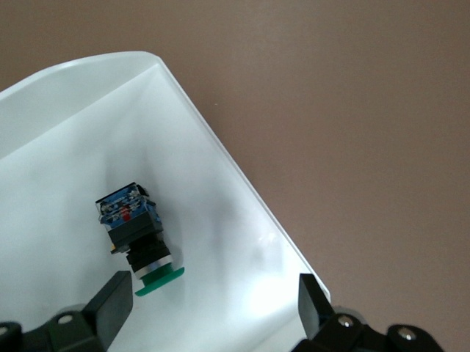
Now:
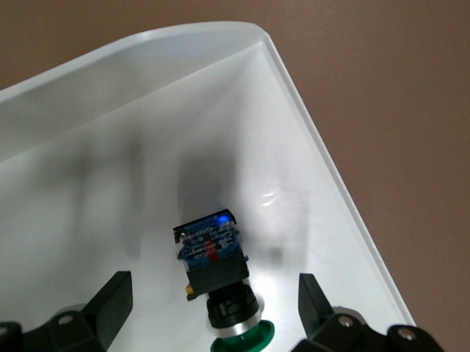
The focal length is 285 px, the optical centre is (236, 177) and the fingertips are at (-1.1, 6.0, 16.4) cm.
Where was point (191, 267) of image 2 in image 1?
[111, 228]
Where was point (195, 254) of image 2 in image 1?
[113, 217]
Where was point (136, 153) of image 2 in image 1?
[70, 156]
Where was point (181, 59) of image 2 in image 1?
[95, 83]
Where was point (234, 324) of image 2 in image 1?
[146, 265]
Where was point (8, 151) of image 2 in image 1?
out of view
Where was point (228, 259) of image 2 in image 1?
[137, 218]
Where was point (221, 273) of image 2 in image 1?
[133, 229]
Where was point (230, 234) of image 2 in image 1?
[138, 199]
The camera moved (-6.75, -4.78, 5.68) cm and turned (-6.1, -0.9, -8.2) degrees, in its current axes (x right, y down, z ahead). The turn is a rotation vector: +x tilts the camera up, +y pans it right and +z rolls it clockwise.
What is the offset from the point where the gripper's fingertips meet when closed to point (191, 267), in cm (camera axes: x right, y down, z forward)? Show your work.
In image 1: (111, 228)
Lens distortion: small
Without the rotation = (111, 228) rotated by (6.1, 0.9, 8.2) degrees = (114, 179)
Parallax in y = 179 - 267 = -88 px
Pixels from centre = 179 - 177 = 2 px
Depth = (focal length * move down - pixels from centre * move ahead) / parallax = (285 * (-4.78) - 2 * 5.68) / (-88) = (-1362.3 - 11.36) / (-88) = -1373.66 / (-88) = 15.6 cm
Right of the camera = (x - centre x) * depth / focal length = (191 - 236) * 15.6 / 285 = -2.5 cm
Down from the camera = (y - centre y) * depth / focal length = (267 - 177) * 15.6 / 285 = 4.9 cm
From the fingertips = (right, down, depth) - fingertips = (-2.5, 4.9, 15.6) - (-1.1, 6.0, 16.4) = (-1.4, -1.1, -0.8) cm
If I closed now, would that point be between the fingertips? maybe
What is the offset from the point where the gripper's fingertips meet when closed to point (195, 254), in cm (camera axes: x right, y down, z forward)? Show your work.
In image 1: (113, 217)
Lens distortion: small
Without the rotation = (113, 217) rotated by (6.1, 0.9, 8.2) degrees = (117, 169)
Parallax in y = 169 - 254 = -85 px
Pixels from centre = 169 - 177 = -8 px
Depth = (focal length * move down - pixels from centre * move ahead) / parallax = (285 * (-4.78) - (-8) * 5.68) / (-85) = (-1362.3 - (-45.44)) / (-85) = -1316.86 / (-85) = 15.5 cm
Right of the camera = (x - centre x) * depth / focal length = (195 - 236) * 15.5 / 285 = -2.2 cm
Down from the camera = (y - centre y) * depth / focal length = (254 - 177) * 15.5 / 285 = 4.2 cm
From the fingertips = (right, down, depth) - fingertips = (-2.2, 4.2, 15.5) - (-1.1, 6.0, 16.4) = (-1.1, -1.8, -0.9) cm
If I closed now, would that point be between the fingertips? no
